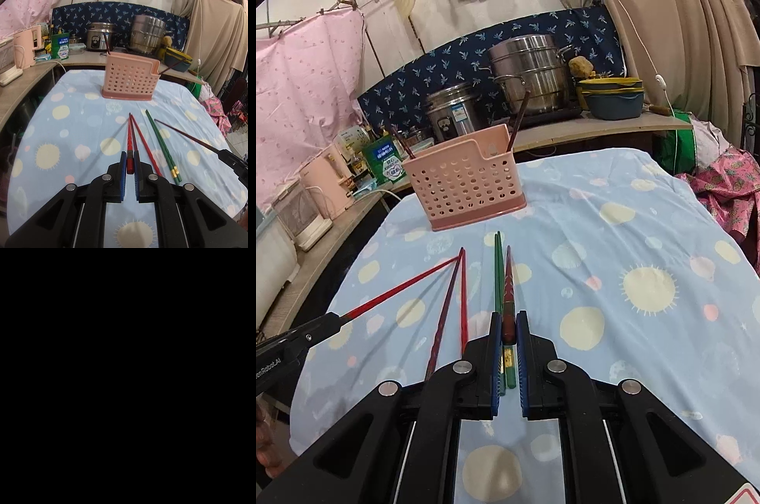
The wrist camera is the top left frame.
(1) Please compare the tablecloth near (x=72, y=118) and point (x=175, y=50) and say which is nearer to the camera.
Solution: The tablecloth near (x=72, y=118) is the nearer one.
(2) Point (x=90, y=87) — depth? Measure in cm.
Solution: Around 41.1 cm.
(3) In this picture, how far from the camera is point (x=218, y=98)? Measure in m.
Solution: Close to 0.949 m.
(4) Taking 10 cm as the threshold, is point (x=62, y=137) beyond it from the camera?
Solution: Yes.
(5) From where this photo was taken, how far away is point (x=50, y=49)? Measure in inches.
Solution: The camera is 25.0 in from point (x=50, y=49).
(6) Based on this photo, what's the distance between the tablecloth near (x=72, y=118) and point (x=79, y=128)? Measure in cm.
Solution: About 4.2 cm, straight-line.
